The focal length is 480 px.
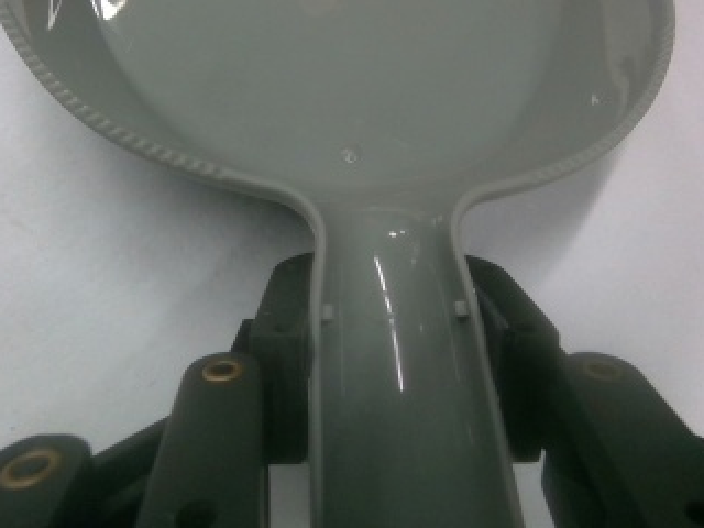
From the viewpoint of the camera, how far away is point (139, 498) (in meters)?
0.060

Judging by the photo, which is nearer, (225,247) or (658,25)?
(225,247)

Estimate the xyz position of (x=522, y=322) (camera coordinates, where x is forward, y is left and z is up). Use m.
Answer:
(0.078, -0.028, -0.009)

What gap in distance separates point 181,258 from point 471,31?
0.354ft

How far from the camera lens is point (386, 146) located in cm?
12.0

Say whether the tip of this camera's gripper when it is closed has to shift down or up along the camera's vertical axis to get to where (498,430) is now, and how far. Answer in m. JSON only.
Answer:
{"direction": "down", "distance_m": 0.019}

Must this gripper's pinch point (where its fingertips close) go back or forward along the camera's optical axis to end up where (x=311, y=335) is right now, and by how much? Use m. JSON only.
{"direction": "back", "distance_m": 0.034}

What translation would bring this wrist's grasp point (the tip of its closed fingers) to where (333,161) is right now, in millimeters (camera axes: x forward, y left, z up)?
(1, 11, 32)

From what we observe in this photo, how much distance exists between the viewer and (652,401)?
6.4 cm

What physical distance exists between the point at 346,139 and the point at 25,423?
0.326 ft

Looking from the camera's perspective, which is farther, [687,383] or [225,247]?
[687,383]

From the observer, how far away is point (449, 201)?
4.24 inches

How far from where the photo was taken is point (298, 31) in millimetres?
134

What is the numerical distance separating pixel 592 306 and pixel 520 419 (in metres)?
0.086

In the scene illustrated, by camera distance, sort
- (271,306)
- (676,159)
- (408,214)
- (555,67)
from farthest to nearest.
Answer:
1. (676,159)
2. (555,67)
3. (408,214)
4. (271,306)

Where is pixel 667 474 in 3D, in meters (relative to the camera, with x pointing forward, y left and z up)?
(0.052, -0.034, -0.023)

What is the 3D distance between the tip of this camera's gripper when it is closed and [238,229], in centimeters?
3.7

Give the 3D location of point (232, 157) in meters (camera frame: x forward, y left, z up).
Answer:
(0.110, 0.028, 0.025)

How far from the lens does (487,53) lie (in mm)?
141

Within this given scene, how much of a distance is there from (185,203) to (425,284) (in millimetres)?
65

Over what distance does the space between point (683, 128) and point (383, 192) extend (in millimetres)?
141

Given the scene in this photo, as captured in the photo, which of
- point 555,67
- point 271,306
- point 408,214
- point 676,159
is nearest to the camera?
point 271,306

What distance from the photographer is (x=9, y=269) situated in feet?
0.380

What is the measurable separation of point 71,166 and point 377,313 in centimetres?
9.8

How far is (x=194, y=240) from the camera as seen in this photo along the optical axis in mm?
127

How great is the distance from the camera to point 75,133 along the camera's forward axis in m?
0.132
